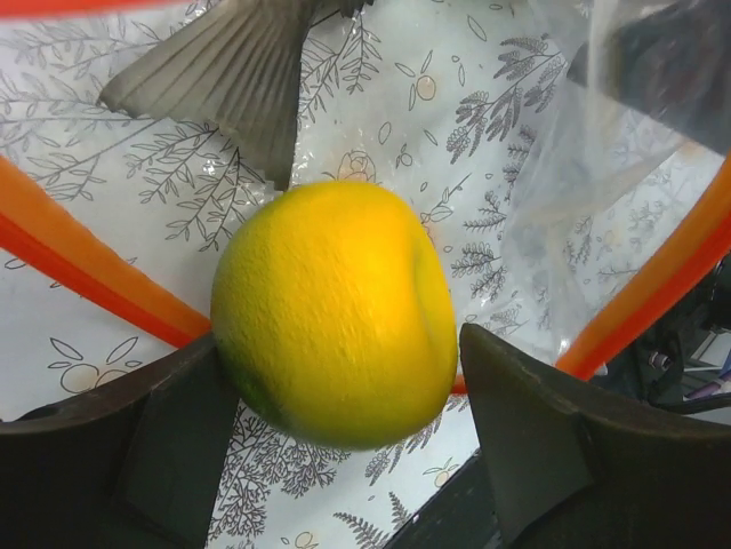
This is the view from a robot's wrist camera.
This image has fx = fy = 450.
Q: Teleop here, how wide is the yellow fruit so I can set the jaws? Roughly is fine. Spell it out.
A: seven centimetres
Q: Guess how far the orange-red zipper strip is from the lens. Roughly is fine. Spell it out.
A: twelve centimetres
